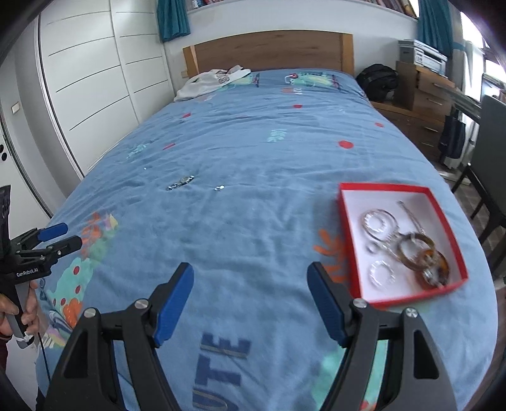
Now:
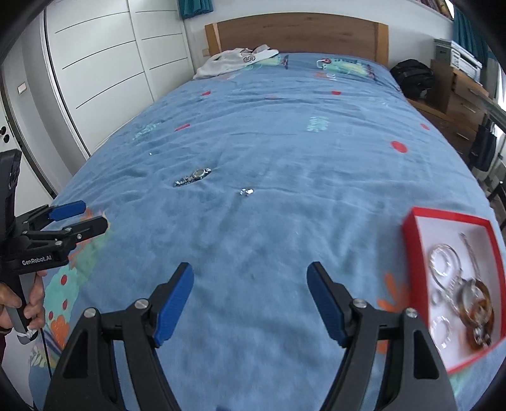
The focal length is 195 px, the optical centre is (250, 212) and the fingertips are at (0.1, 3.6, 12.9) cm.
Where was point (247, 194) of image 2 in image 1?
[219, 189]
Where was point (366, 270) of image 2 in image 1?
[303, 227]
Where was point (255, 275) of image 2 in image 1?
[225, 236]
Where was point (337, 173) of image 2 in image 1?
[286, 169]
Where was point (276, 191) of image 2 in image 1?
[240, 185]
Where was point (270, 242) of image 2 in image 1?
[235, 216]
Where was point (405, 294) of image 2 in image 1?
[339, 243]
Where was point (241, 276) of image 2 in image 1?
[216, 238]
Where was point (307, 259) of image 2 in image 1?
[260, 223]
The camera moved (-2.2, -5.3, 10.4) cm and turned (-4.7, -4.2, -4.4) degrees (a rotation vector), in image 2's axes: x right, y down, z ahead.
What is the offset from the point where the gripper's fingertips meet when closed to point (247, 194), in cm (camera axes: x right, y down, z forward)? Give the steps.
Match in image 1: (219, 189)
Lens distortion: small
With the camera's turn undone = (219, 189) rotated by (4.7, 4.2, 4.4) degrees = (236, 171)
Parallax in y = 171 − 194 = -23 px
Pixels from centre = 171 − 212 = -41 px
Depth = (focal length × move down − pixels from centre × move ahead) / parallax = (195 × (-5.3) − (-41) × 10.4) / (-23) = (-1033.5 − (-426.4)) / (-23) = -607.1 / (-23) = 26.4 cm
Right of the camera = (x − centre x) × depth / focal length = (247 − 250) × 26.4 / 195 = -0.4 cm
Down from the camera = (y − centre y) × depth / focal length = (194 − 212) × 26.4 / 195 = -2.4 cm
Offset = (right, down, depth) − fingertips = (-0.4, -2.4, 26.4) − (0.1, 3.6, 12.9) = (-0.5, -6.0, 13.5) cm
Between the fingers? no
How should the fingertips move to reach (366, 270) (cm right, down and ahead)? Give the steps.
Match in image 1: (303, 227)
Lens distortion: too large to triangulate
Depth by eye ≈ 17.0 cm
Right of the camera ≈ 12.1 cm
Down from the camera ≈ 6.0 cm
Offset = (right, down, depth) − fingertips = (12.1, 6.0, 17.0) − (0.1, 3.6, 12.9) = (12.0, 2.4, 4.1) cm
Between the fingers? no
